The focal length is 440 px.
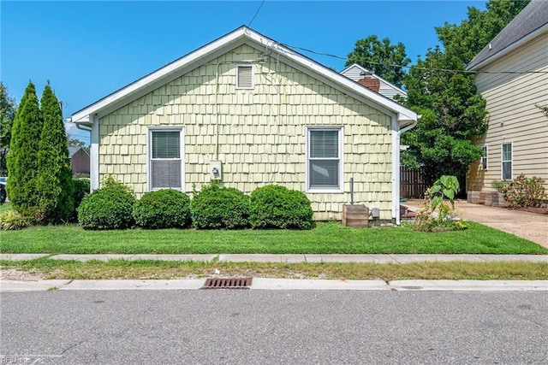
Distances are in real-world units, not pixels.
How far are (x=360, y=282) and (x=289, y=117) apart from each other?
6.04 meters

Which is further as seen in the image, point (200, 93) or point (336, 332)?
point (200, 93)

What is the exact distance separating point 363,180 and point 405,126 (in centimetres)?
259

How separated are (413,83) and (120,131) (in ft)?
49.5

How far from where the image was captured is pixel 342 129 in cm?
1127

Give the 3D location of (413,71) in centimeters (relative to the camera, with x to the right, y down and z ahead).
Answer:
(719, -575, 2269)

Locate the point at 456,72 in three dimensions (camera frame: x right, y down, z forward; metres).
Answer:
(8.05, -4.87, 19.34)

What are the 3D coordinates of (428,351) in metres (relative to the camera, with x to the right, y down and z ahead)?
(1.30, 1.43, 3.70)

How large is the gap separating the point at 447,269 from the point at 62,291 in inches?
215

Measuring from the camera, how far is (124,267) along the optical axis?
6895 millimetres

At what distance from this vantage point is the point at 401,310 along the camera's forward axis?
15.9ft

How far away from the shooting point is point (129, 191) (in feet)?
36.3

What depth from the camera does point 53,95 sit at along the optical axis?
432 inches

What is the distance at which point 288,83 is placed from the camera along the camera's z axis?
443 inches

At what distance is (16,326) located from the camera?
4.34 meters

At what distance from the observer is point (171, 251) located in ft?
26.0

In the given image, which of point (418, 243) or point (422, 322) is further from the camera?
point (418, 243)

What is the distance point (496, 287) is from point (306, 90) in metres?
6.91

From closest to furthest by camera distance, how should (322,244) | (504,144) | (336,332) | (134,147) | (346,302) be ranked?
1. (336,332)
2. (346,302)
3. (322,244)
4. (134,147)
5. (504,144)

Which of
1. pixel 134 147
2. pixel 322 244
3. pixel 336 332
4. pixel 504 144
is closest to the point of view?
pixel 336 332

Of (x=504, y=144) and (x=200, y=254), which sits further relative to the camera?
(x=504, y=144)

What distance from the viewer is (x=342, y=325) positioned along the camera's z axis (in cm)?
438

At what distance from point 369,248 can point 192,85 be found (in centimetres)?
617
